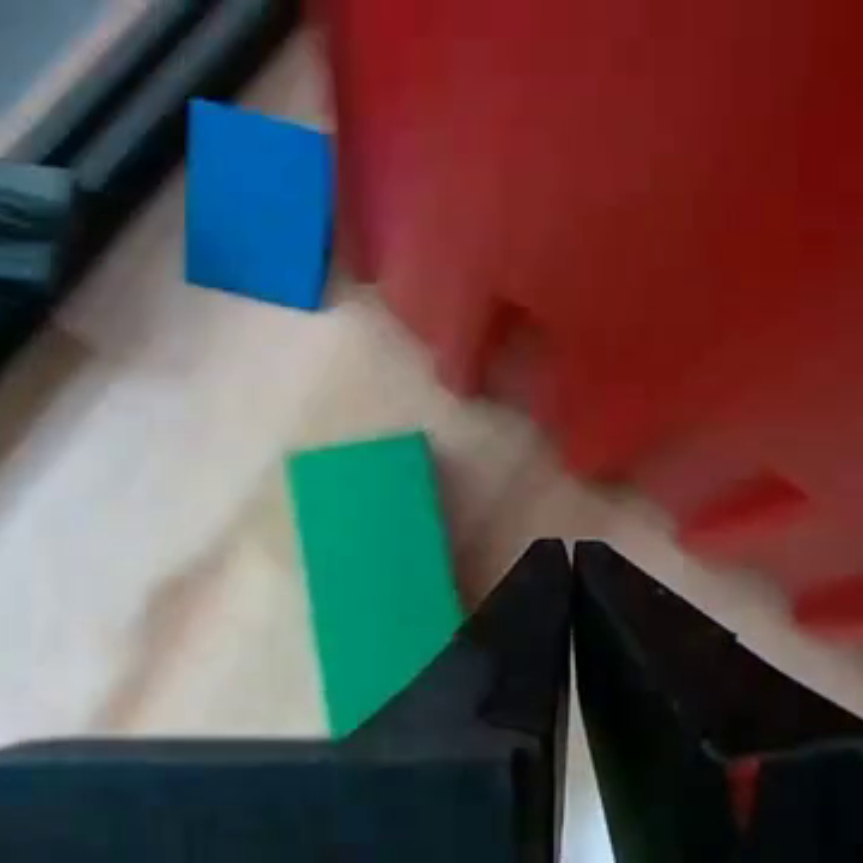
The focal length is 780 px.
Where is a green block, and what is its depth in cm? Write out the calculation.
Position in the image: (387, 612)
Opposite edges: (309, 595), (451, 571)
Size in the image = √((451 - 309)² + (595 - 571)²) = 144 px
True size ≈ 2.8 cm
Distance = focal length · true size / size in the image = 780 · 2.8 / 144 = 15.2 cm
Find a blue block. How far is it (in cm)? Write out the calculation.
Position in the image: (260, 159)
Opposite edges: (253, 296), (263, 118)
Size in the image = √((263 - 253)² + (296 - 118)²) = 178 px
True size ≈ 3.8 cm
Distance = focal length · true size / size in the image = 780 · 3.8 / 178 = 16.7 cm
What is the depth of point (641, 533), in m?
0.18
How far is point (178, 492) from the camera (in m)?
0.17
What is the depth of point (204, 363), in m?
0.17
